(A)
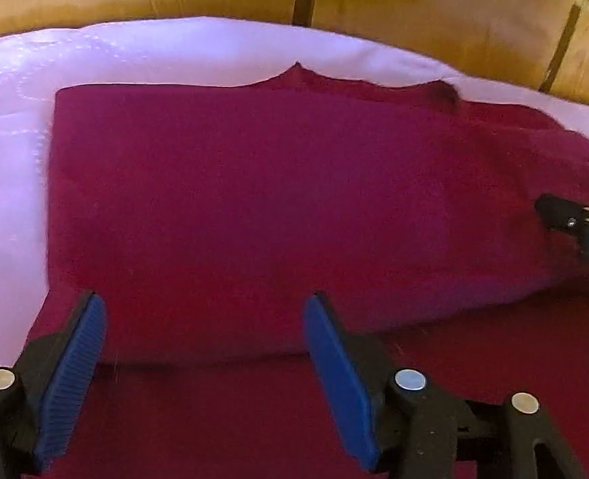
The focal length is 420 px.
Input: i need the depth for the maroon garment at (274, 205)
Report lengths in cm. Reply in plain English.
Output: Around 18.6 centimetres.
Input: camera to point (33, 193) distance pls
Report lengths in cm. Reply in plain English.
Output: Point (33, 193) sits about 19.3 centimetres away.
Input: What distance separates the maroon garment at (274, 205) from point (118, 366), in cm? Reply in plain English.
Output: approx 9.6 centimetres
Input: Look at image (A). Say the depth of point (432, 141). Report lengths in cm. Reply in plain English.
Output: Point (432, 141) sits about 22.4 centimetres away.
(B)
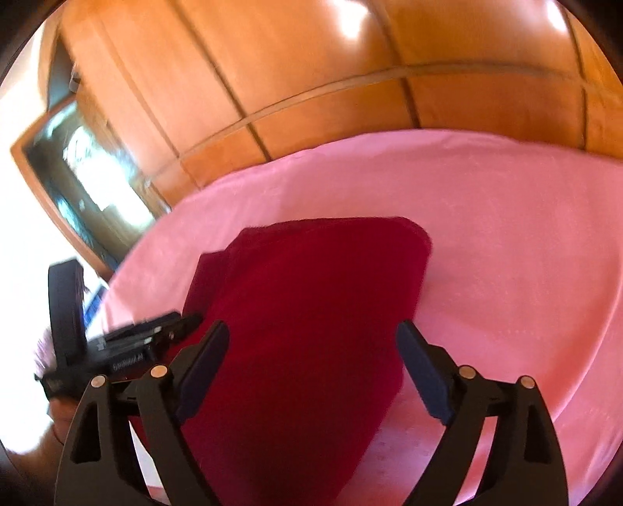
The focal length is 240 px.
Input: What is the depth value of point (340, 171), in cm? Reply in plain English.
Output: I'd estimate 40.0 centimetres.
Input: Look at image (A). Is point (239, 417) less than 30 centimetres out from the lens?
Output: yes
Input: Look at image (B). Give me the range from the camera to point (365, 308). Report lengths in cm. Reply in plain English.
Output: Somewhere near 16.8 centimetres.
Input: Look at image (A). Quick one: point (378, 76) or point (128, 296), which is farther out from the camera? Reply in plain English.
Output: Point (378, 76), it's more distant.
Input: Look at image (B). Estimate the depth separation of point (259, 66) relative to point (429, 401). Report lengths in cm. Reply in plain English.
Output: The gap is 31.8 centimetres.
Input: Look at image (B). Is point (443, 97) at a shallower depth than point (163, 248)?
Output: yes
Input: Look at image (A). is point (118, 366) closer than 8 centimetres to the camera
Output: no
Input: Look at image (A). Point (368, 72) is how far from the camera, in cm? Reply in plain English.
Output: It's about 36.3 centimetres away.
